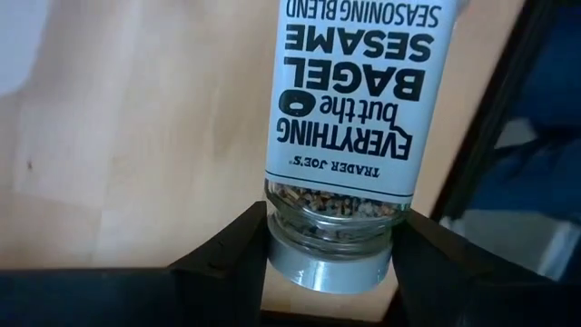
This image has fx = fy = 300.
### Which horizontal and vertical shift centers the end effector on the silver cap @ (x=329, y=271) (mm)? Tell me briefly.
Move 1 millimetre to the right and 3 millimetres down.

